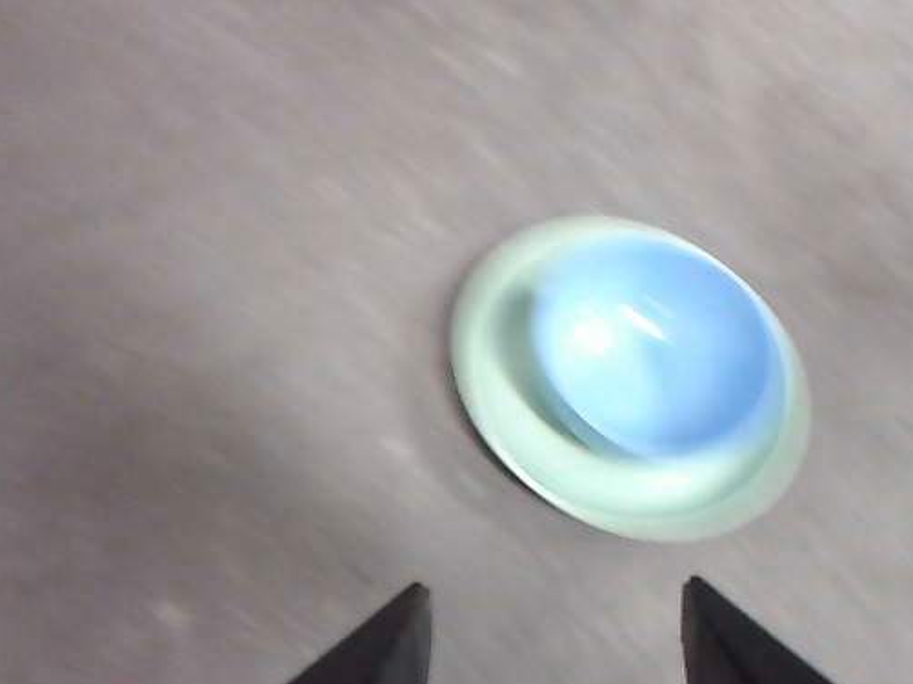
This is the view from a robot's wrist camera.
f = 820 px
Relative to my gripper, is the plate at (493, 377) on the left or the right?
left
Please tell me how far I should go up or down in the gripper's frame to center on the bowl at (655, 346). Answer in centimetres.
down by 6.7 cm
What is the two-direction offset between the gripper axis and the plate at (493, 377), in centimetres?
left by 3.7 cm, then down by 7.1 cm
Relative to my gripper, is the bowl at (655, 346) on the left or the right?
right
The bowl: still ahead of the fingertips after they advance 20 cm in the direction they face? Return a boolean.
true
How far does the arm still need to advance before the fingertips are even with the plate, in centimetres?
32.1 cm
